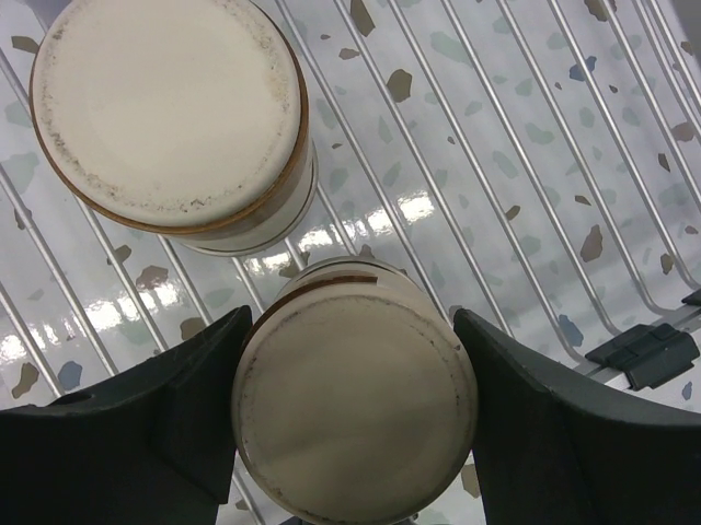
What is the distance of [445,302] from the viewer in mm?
244

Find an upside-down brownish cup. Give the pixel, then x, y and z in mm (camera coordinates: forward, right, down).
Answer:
[356,426], at (106, -1, 39)

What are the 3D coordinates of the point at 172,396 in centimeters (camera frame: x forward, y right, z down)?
(8.7, -3.8, 2.6)

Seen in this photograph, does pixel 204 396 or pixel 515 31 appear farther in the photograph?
pixel 515 31

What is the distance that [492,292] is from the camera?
0.247 metres

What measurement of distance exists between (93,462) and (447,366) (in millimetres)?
75

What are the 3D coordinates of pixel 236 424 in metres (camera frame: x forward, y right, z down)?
(0.104, -0.030, 0.038)

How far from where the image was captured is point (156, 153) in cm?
10.4

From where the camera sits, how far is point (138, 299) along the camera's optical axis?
228mm

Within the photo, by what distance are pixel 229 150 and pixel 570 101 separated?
0.223 metres

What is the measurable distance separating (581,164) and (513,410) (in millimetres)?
207

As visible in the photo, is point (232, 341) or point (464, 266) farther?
point (464, 266)

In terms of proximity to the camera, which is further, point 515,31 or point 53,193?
point 515,31

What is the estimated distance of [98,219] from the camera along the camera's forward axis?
8.86 inches

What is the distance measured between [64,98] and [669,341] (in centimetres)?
21.9

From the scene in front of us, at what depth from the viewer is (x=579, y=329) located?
9.93 inches

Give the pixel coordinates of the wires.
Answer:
(478, 167)

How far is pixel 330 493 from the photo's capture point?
0.107 meters

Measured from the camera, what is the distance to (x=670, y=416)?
4.4 cm
